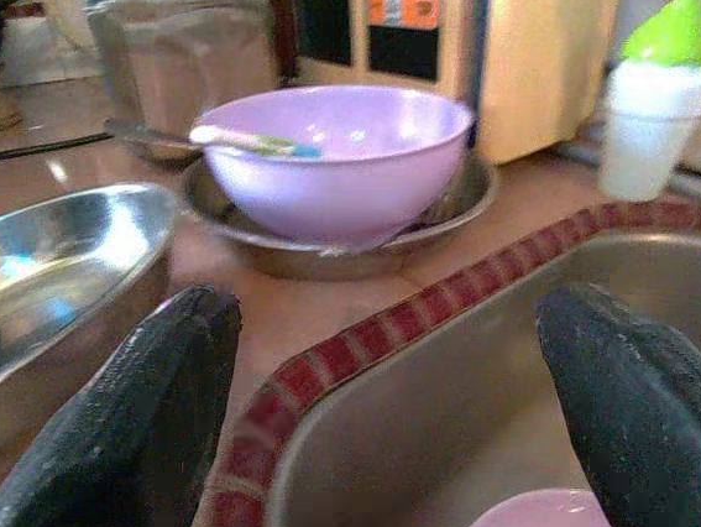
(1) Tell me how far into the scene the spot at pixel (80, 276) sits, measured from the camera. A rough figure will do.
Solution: 22 centimetres.
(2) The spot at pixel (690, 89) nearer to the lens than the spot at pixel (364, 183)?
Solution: Nope.
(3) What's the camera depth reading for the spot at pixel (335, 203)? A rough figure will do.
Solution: 22 centimetres.
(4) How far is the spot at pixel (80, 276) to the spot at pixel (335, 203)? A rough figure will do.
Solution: 12 centimetres.
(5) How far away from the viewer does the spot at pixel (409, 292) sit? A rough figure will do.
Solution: 24 centimetres.
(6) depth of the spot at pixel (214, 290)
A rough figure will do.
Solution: 9 centimetres.
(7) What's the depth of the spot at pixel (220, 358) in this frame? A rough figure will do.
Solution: 9 centimetres.
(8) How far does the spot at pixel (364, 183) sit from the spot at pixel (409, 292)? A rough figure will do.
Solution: 6 centimetres.
